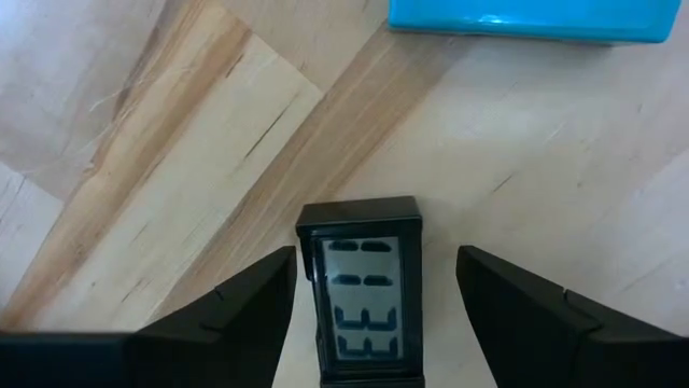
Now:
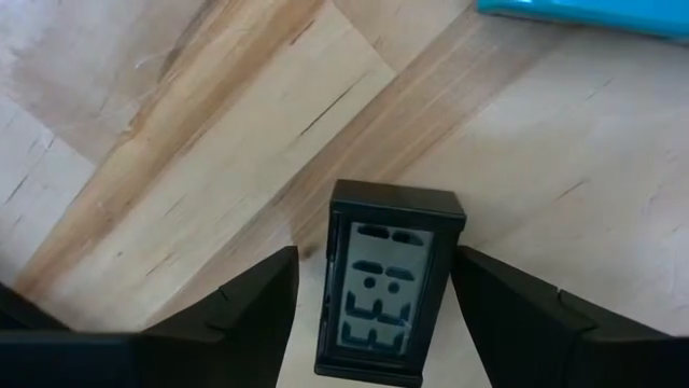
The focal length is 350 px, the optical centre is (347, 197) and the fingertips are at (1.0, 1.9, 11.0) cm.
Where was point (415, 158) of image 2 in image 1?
[354, 167]
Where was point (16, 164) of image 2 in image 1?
out of view
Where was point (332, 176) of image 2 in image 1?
[281, 190]
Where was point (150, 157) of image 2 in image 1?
[112, 190]
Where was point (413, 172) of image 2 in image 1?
[355, 180]
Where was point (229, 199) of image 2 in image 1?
[189, 223]
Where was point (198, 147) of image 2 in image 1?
[155, 176]
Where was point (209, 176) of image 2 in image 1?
[168, 202]
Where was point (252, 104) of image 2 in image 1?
[198, 132]
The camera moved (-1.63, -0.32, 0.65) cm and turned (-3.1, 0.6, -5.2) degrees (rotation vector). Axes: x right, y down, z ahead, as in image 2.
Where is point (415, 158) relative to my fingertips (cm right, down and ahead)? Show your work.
In image 1: (354, 167)
Lens distortion: small
With the camera's turn undone = (354, 167) rotated by (3.1, -0.6, 5.2) degrees = (354, 148)
Parallax in x = 354 - 415 = -61 px
Pixels from centre = 354 - 347 = 7 px
Depth = (focal length · move right - pixels from centre · move ahead) / parallax = (350 · (-1.63) - 7 · 0.65) / (-61) = (-570.5 - 4.55) / (-61) = -575.05 / (-61) = 9.4 cm
Right of the camera = (x - centre x) · depth / focal length = (415 - 347) · 9.4 / 350 = 1.8 cm
Down from the camera = (y - centre y) · depth / focal length = (158 - 197) · 9.4 / 350 = -1.0 cm
From the fingertips = (right, down, depth) - fingertips = (1.8, -1.0, 9.4) - (1.0, 1.9, 11.0) = (0.8, -2.9, -1.6) cm
Would the fingertips close on that exact spot? no
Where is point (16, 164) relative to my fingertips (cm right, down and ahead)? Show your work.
In image 1: out of view, so can't triangulate
Estimated depth ≈ 10.4 cm
Right of the camera ≈ -10.0 cm
Down from the camera ≈ -1.0 cm
From the fingertips = (right, down, depth) - fingertips = (-10.0, -1.0, 10.4) - (1.0, 1.9, 11.0) = (-11.0, -2.9, -0.6) cm
Would the fingertips close on that exact spot? no
